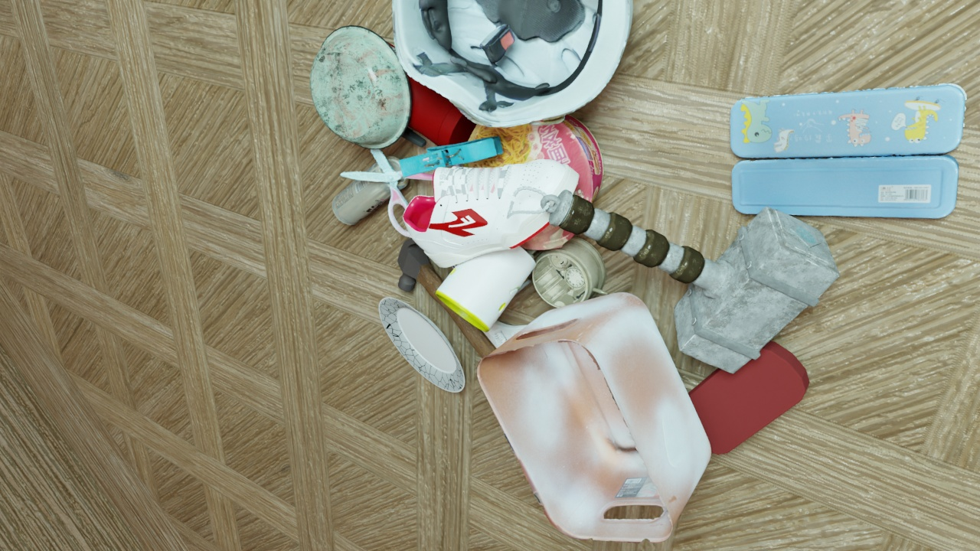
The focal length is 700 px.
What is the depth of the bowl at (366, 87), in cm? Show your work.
Edges: (361, 26), (361, 146)
True size ≈ 15.2 cm
Size in the image = 146 - 26 = 120 px
Distance from the camera = focal length · true size / size in the image = 700 · 15.2 / 120 = 88.7 cm
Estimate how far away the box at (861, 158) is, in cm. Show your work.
Edges: (730, 143), (960, 143)
True size ≈ 22.8 cm
Size in the image = 960 - 730 = 230 px
Distance from the camera = focal length · true size / size in the image = 700 · 22.8 / 230 = 69.4 cm
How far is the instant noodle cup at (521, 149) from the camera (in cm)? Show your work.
Edges: (467, 164), (603, 164)
True size ≈ 16.7 cm
Size in the image = 603 - 467 = 136 px
Distance from the camera = focal length · true size / size in the image = 700 · 16.7 / 136 = 86.0 cm
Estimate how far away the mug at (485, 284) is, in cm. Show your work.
Edges: (519, 247), (464, 320)
True size ≈ 11.4 cm
Size in the image = √((519 - 464)² + (320 - 247)²) = 91 px
Distance from the camera = focal length · true size / size in the image = 700 · 11.4 / 91 = 87.7 cm
